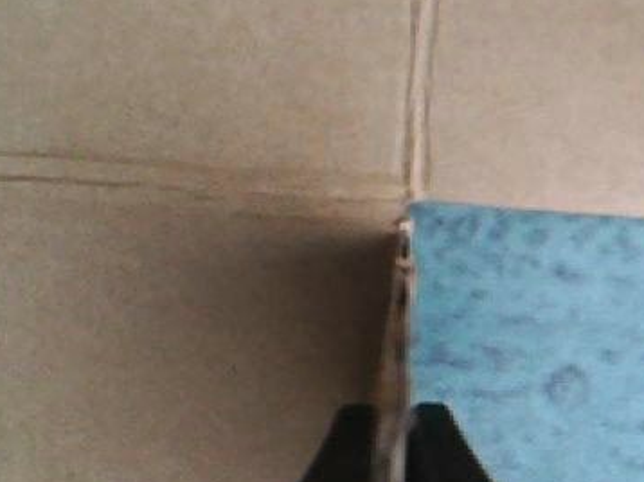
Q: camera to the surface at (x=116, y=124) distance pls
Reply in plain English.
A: 6.6 inches from the camera.
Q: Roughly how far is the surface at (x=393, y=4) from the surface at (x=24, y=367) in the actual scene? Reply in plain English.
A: Around 3.8 inches, point to point.
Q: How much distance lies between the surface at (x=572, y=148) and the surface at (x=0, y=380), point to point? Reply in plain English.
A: Around 4.6 inches.
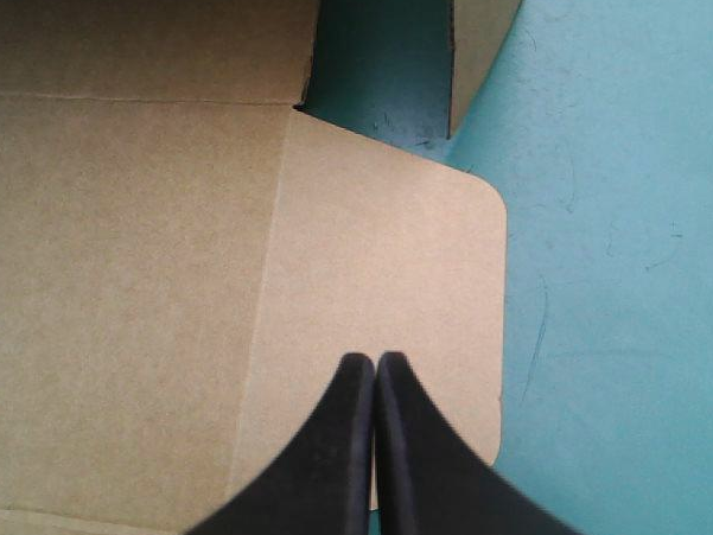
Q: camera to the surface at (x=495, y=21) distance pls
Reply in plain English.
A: 9.7 inches from the camera.
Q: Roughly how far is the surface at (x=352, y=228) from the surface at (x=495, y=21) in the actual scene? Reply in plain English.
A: Around 4.2 inches, point to point.
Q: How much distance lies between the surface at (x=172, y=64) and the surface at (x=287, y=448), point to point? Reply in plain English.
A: Around 9.9 inches.
